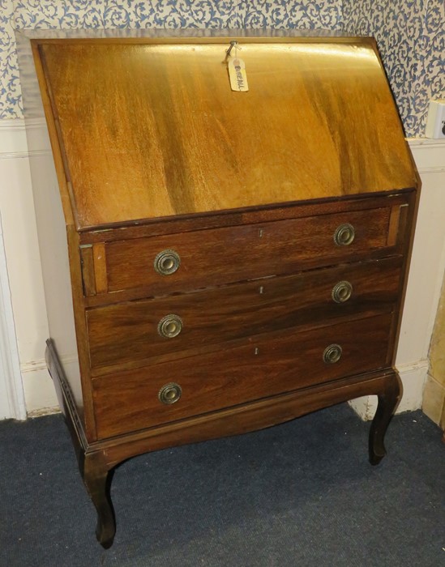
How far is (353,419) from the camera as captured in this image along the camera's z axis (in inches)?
93.7

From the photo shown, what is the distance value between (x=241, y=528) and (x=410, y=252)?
1.02 meters

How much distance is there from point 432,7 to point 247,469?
1.64 m

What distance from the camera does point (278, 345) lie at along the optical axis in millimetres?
1736

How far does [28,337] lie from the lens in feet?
7.36

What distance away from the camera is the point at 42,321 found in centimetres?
224

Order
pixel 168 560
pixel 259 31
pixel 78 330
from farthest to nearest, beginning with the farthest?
pixel 259 31, pixel 168 560, pixel 78 330

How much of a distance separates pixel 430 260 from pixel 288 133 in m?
0.93

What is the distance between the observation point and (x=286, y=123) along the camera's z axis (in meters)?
1.60

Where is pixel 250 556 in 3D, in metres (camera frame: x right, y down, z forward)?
(0.08, 0.82, 1.76)

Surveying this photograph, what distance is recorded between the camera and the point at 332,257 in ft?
5.54

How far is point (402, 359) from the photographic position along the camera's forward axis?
7.76 ft

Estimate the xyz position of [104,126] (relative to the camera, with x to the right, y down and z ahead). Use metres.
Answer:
(-0.28, -0.38, 1.43)

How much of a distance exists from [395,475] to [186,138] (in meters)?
1.40

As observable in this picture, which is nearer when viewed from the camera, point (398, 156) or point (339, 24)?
point (398, 156)

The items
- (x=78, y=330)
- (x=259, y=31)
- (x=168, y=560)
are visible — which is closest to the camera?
(x=78, y=330)

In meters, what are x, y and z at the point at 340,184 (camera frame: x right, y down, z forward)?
(0.32, -0.27, 1.62)

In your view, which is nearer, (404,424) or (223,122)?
(223,122)

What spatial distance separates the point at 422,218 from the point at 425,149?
26cm

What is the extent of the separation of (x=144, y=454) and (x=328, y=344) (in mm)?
846

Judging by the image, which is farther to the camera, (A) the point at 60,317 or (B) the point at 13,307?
(B) the point at 13,307

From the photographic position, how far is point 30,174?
6.55ft

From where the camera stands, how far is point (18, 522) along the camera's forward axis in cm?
187
